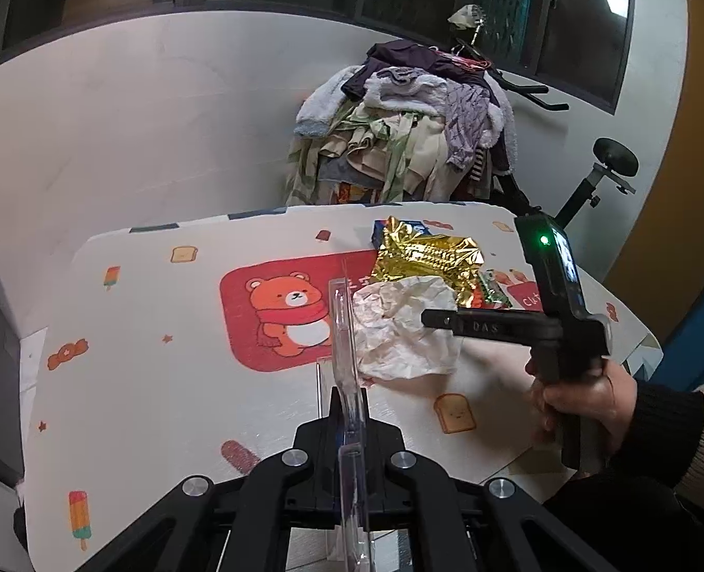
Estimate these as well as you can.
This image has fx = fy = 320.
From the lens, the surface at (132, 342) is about 0.285 meters away.
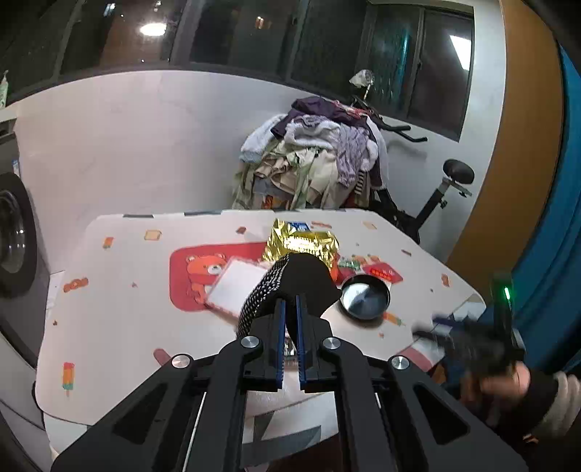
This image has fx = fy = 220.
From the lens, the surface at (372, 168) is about 1.038 meters away.
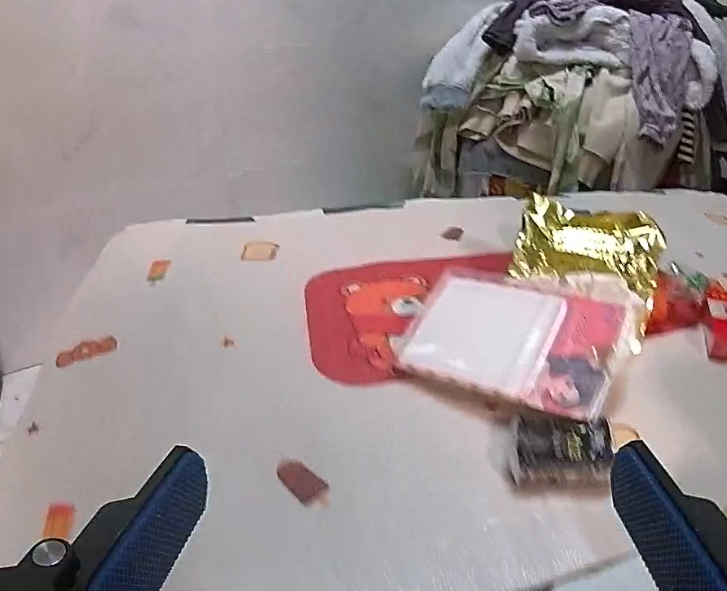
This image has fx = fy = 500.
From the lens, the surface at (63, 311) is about 1.139 meters away.
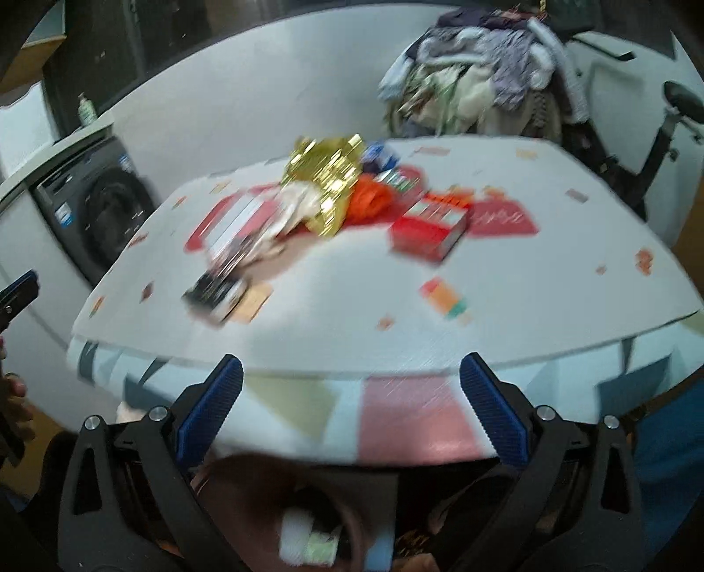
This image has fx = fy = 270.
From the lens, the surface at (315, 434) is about 0.165 meters away.
